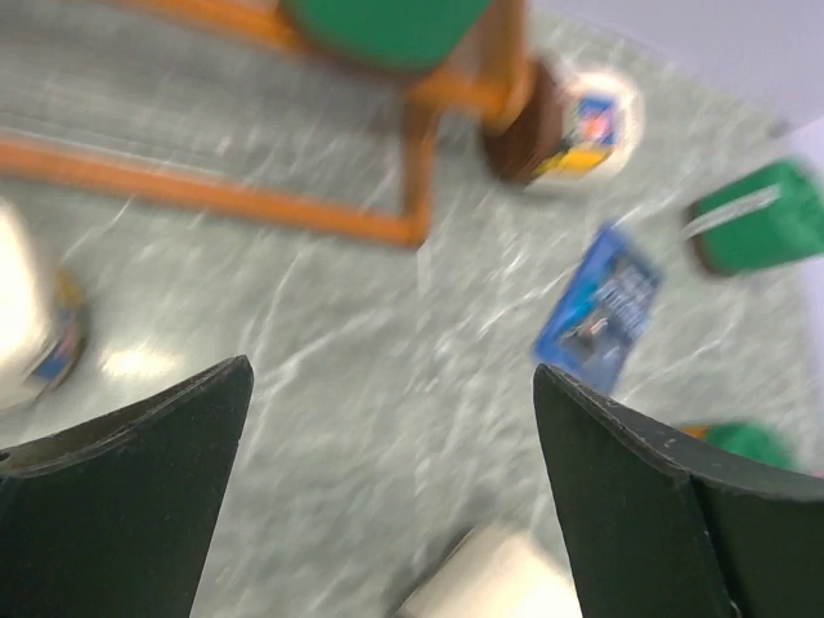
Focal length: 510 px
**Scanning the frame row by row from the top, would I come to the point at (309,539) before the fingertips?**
No.

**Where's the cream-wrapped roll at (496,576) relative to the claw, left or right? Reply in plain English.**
For the cream-wrapped roll at (496,576), it's right.

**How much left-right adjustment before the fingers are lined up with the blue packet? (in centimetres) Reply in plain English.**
I'd say 19.3 cm right.

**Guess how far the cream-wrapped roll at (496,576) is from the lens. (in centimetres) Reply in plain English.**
33.6 cm, roughly.

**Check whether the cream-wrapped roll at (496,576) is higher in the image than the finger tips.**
No.

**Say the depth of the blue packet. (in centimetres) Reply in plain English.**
50.6 cm.

